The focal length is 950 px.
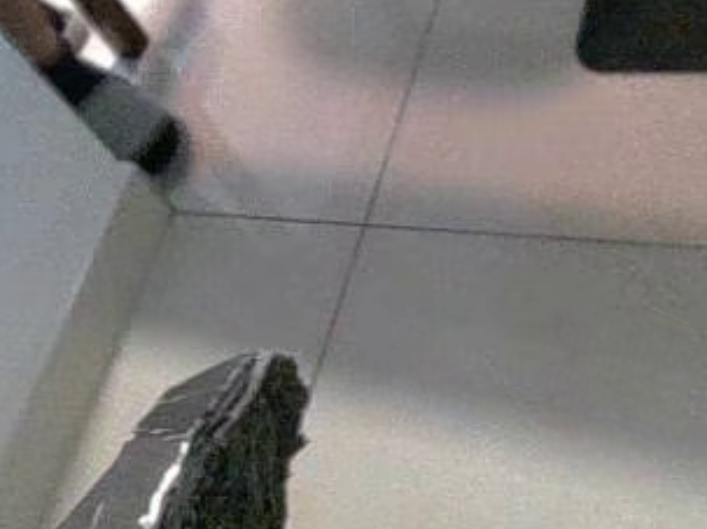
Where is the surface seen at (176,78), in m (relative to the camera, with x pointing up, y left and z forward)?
(0.258, 0.243, 1.329)

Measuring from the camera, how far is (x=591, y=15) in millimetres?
1028

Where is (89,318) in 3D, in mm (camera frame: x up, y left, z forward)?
(-56, 273, 1005)

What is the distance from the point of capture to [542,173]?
38.00 inches

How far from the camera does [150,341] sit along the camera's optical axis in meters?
1.05

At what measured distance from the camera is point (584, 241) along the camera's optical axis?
91.2 centimetres

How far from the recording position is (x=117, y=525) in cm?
7.6

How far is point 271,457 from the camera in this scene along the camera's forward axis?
104 mm

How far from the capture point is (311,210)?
1070 mm

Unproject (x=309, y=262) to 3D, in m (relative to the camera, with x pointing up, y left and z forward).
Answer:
(0.002, 0.047, 1.035)

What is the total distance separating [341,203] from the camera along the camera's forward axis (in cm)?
105.5

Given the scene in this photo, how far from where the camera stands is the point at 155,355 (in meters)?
1.04
